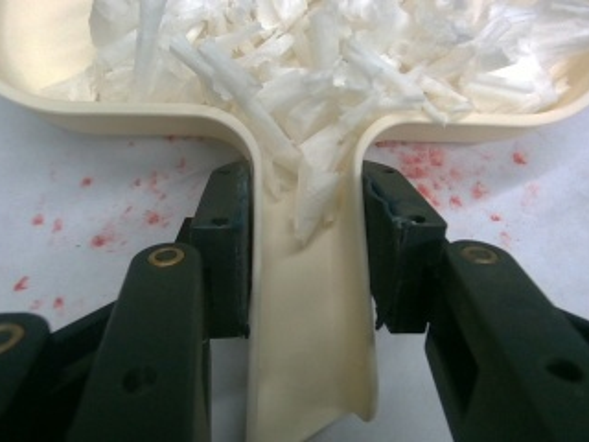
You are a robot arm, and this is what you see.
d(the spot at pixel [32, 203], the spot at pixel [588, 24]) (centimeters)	15
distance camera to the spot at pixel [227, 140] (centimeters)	10
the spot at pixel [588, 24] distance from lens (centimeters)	10
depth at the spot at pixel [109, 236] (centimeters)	11
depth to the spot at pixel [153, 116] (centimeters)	9
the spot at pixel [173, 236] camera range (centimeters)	11
